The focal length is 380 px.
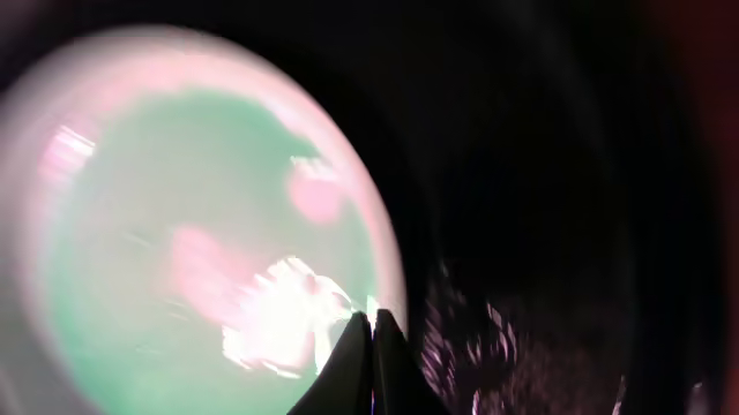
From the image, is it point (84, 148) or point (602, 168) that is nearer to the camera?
point (602, 168)

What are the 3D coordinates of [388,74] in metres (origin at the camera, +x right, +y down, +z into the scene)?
(0.008, -0.047, 0.135)

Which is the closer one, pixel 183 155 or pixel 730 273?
pixel 730 273

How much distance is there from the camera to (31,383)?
16.2cm

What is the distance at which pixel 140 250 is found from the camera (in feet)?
0.506

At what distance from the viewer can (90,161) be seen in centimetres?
15.9

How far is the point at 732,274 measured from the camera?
11.4cm

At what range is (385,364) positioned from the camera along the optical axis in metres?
0.067

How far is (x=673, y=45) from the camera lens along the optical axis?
0.376 ft

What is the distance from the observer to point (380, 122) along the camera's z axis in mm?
132

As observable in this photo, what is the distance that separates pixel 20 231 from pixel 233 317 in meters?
0.109

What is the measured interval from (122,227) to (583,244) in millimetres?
178

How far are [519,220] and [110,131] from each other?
0.544ft

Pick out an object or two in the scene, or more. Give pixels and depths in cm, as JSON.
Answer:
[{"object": "plate", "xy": [173, 231], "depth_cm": 15.0}]

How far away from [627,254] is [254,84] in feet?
0.465

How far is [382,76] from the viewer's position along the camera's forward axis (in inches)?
5.32

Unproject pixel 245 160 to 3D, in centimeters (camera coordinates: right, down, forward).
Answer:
(-4.6, -1.7, 14.2)
